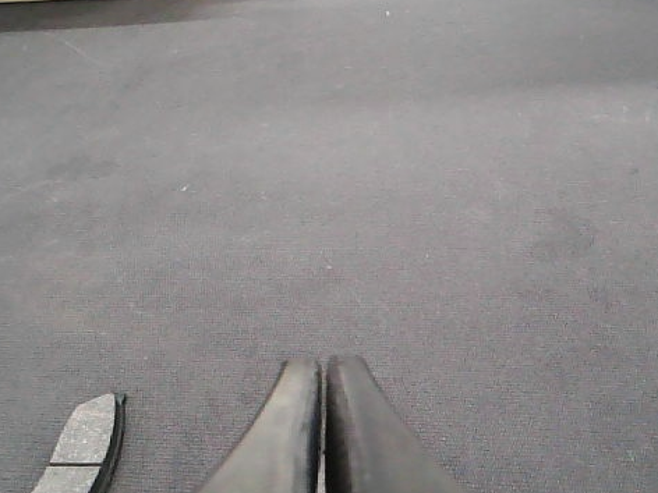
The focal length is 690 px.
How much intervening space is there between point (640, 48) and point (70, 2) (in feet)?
2.808

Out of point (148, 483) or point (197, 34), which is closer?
point (148, 483)

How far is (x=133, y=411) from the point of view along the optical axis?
1.395 feet

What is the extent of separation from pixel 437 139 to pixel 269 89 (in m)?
0.222

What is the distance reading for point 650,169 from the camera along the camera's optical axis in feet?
1.806

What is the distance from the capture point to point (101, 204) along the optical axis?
614mm

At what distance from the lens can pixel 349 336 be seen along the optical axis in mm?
450

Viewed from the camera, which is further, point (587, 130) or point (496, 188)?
point (587, 130)

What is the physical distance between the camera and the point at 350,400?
0.105 metres

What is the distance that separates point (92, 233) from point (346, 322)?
251 mm

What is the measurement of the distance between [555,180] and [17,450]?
16.96 inches

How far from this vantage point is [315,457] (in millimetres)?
98

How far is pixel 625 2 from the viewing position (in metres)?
0.820

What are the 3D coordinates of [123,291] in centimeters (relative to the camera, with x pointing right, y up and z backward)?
(-15.4, -3.4, -51.4)

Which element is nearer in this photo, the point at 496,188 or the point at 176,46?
the point at 496,188

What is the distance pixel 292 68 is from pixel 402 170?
264mm

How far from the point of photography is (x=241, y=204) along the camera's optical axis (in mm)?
586

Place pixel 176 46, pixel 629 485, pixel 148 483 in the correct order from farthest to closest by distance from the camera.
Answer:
pixel 176 46 → pixel 148 483 → pixel 629 485

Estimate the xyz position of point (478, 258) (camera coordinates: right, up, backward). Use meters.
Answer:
(0.107, -0.008, -0.494)

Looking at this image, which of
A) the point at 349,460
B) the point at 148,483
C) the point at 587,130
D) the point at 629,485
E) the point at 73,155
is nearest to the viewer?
the point at 349,460

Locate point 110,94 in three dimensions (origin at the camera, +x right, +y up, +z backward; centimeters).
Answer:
(-25.5, 17.9, -80.1)

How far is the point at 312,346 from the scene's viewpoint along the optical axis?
448mm
